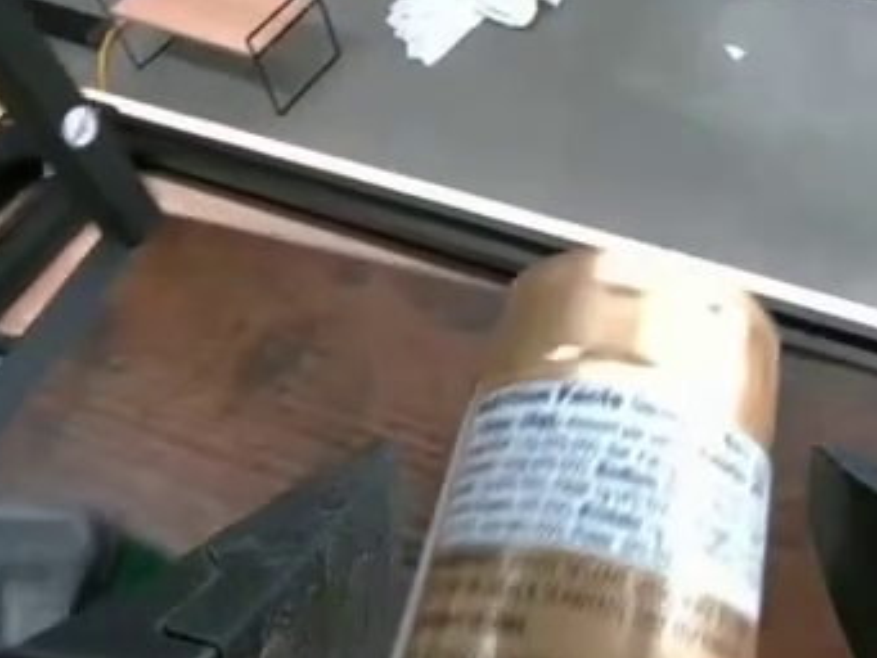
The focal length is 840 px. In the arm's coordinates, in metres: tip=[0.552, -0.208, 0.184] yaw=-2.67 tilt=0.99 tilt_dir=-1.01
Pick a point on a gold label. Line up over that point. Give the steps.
Gold label: at (610, 507)
Going straight down, the gripper lands at: (615, 474)
Error right in the picture: about -0.001 m
Error up in the picture: about -0.012 m
Picture right, in the arm's axes = (cos(yaw), sin(yaw)) = (cos(-2.67), sin(-2.67)) = (-0.891, -0.454)
Picture up, in the arm's axes = (-sin(yaw), cos(yaw)) = (0.454, -0.891)
Move = error right * picture right + error up * picture up = -0.001 * (-0.891, -0.454) + (-0.012) * (0.454, -0.891) = (-0.005, 0.011) m
Goal = tip + move = (0.552, -0.208) + (-0.005, 0.011) = (0.547, -0.197) m
Length of the move = sqrt((-0.005)^2 + 0.011^2) = 0.012 m
Lined up before the move (within 0.02 m)? 0.012 < 0.02, so yes
